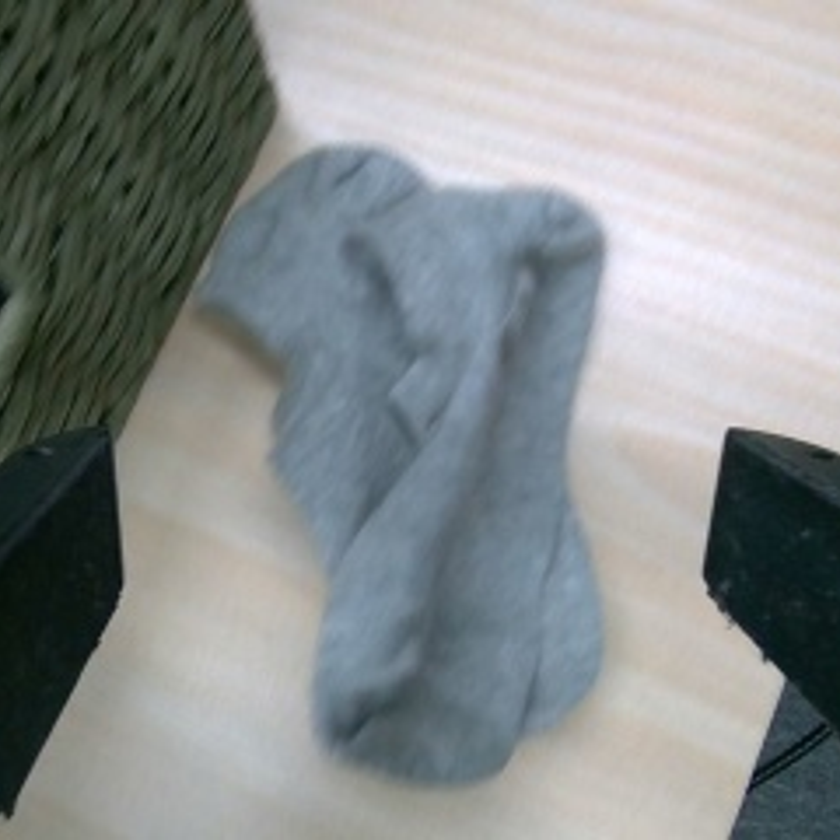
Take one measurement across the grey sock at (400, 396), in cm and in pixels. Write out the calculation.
Physical size ≈ 15.6 cm
Opposite edges: (400, 166), (400, 775)
Apparent size = 775 - 166 = 609 px
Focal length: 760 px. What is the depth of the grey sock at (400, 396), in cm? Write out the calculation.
Depth = focal length × physical size / apparent size = 760 × 15.6 / 609 = 19.5 cm
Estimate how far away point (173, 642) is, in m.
0.201
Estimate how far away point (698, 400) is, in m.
0.196
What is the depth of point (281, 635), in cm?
19.9
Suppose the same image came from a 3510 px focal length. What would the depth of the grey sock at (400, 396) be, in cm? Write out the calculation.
Depth = focal length × physical size / apparent size = 3510 × 15.6 / 609 = 89.9 cm
